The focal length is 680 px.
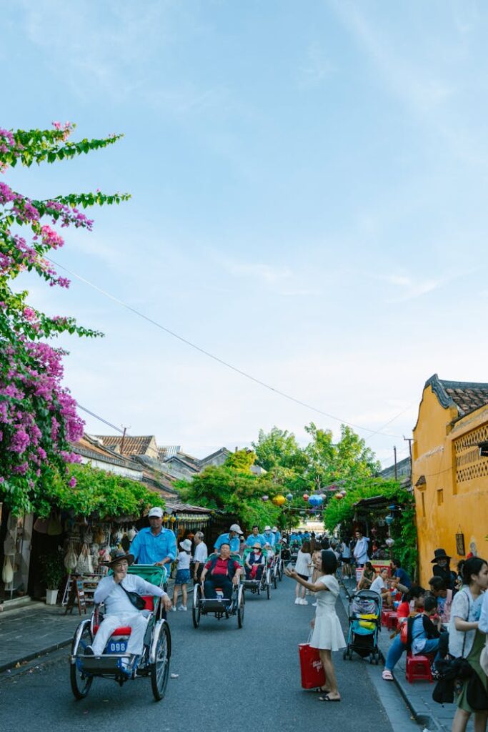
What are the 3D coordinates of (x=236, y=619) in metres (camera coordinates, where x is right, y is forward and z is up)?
(-0.16, 13.95, -5.22)

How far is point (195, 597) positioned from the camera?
491 inches

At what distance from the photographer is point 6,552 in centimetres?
1433

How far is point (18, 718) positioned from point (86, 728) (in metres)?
0.77

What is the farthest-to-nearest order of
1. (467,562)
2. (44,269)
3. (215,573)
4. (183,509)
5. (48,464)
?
1. (183,509)
2. (215,573)
3. (48,464)
4. (44,269)
5. (467,562)

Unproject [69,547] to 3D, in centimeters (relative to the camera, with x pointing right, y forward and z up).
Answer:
(-402, 1562, -419)

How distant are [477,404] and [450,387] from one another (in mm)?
1550

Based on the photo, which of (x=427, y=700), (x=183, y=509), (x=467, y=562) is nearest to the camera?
(x=467, y=562)

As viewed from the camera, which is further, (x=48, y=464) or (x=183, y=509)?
(x=183, y=509)

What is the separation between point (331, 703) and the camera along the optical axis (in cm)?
719

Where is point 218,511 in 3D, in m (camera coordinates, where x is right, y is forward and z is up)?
(-1.15, 31.27, -6.71)

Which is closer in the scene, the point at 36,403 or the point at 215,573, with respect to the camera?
the point at 36,403

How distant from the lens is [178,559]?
15.5m

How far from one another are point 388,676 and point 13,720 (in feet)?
14.9

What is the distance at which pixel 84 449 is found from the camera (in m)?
21.5

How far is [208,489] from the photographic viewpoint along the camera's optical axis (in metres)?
32.0

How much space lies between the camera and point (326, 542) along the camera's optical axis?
71.6ft

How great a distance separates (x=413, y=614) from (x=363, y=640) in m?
1.07

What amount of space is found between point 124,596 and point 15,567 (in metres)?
8.57

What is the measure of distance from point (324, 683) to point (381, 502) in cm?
1470

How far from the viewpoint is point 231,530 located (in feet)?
59.4

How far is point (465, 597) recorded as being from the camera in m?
5.51

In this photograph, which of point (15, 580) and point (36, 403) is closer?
point (36, 403)
